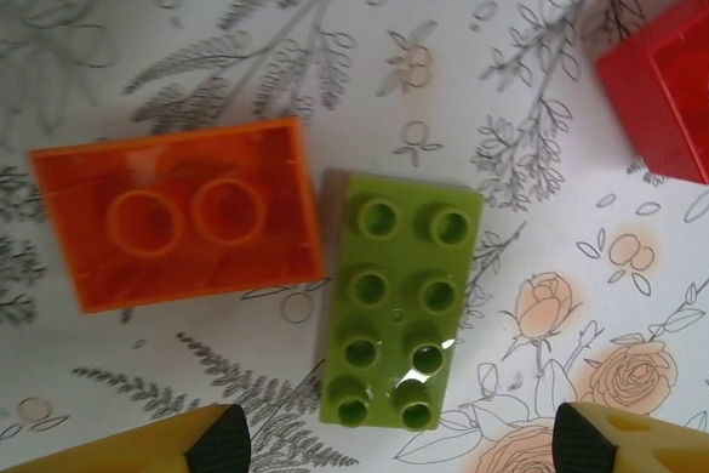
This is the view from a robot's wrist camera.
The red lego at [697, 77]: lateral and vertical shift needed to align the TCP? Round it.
Right: 0.06 m and up: 0.06 m
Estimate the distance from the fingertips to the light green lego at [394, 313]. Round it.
0.03 m
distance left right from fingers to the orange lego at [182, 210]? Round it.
Left: 0.04 m
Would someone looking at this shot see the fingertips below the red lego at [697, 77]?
Yep
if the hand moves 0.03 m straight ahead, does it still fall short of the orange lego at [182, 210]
Nope
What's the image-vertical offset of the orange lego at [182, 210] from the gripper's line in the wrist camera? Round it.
Up: 0.04 m
